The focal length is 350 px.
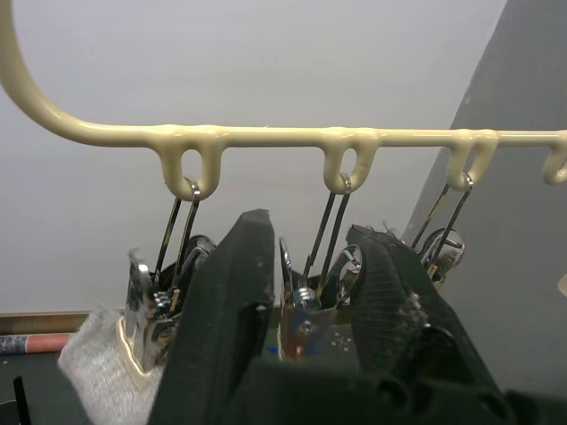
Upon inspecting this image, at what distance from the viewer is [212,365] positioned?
63mm

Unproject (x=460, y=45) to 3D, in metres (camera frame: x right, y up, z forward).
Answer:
(0.356, 0.336, 0.700)

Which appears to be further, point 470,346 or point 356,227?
point 356,227

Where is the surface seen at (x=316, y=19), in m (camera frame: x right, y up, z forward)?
(0.059, 0.345, 0.626)

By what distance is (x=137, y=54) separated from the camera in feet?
1.933

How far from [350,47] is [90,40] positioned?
45.3 centimetres

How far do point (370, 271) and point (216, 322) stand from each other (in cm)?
3.8

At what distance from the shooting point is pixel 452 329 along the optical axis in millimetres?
67

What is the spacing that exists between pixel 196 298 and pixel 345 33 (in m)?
0.690

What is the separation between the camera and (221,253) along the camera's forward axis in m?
0.079

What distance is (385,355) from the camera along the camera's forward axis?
7.1 centimetres

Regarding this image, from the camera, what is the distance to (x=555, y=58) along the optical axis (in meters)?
0.597

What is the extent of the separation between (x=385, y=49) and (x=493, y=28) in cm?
22.4

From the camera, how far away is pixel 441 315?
0.224ft

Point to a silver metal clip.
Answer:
(141, 305)

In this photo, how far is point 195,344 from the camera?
0.066 metres

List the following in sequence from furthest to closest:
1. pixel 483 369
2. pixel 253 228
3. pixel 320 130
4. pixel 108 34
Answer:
pixel 108 34 > pixel 320 130 > pixel 253 228 > pixel 483 369

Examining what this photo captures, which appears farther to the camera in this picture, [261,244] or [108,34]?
[108,34]
